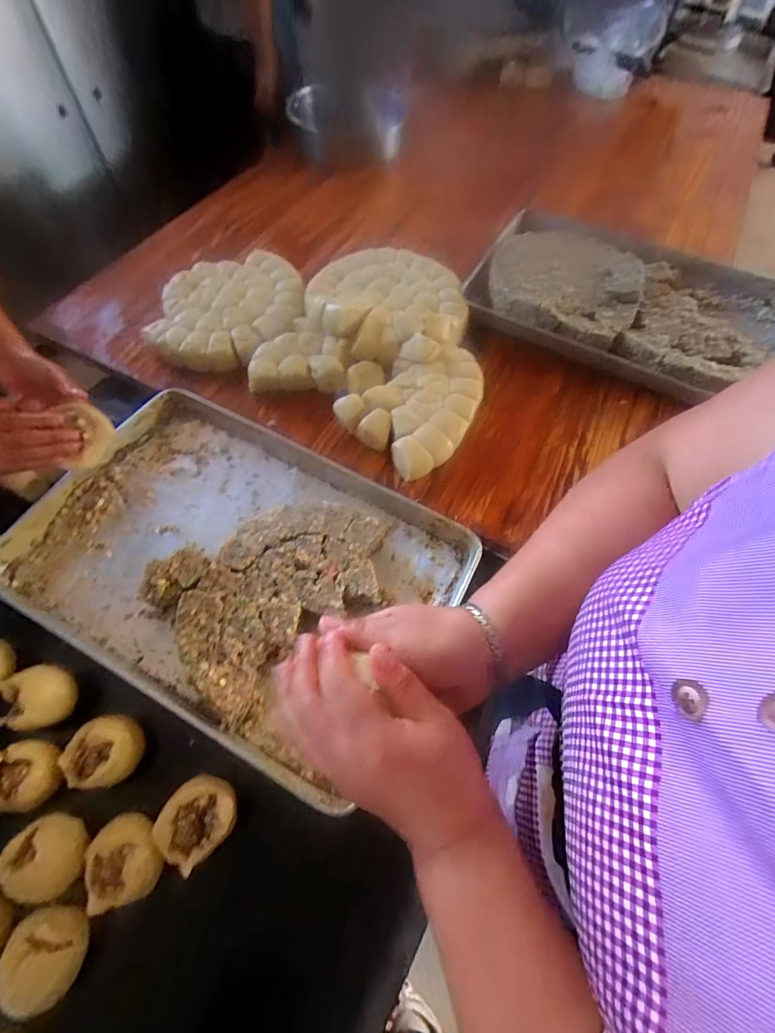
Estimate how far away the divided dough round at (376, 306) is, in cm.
85.7
